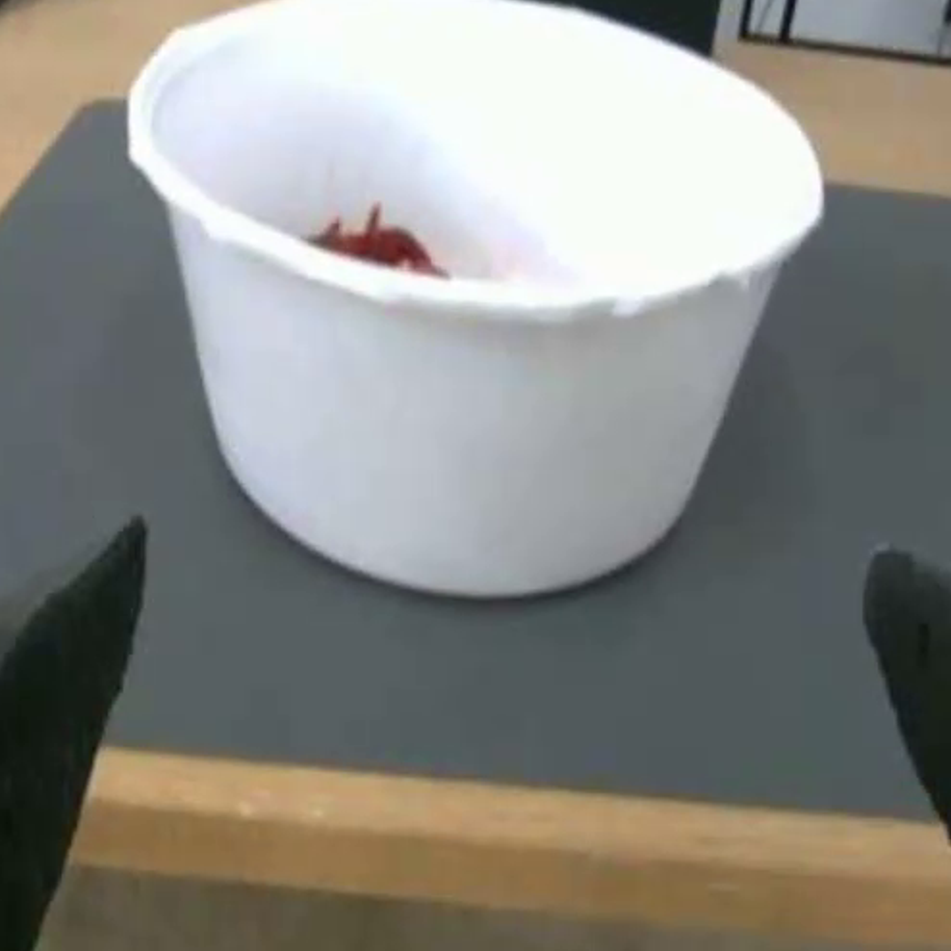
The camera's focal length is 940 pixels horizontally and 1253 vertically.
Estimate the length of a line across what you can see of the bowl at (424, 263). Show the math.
Actual span ≈ 22.2 cm
Edges: (296, 538), (544, 6)
Span in pixels = √((544 - 296)² + (538 - 6)²) = 587 px
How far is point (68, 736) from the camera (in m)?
0.107
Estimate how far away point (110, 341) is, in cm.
38.9
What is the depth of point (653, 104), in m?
0.383
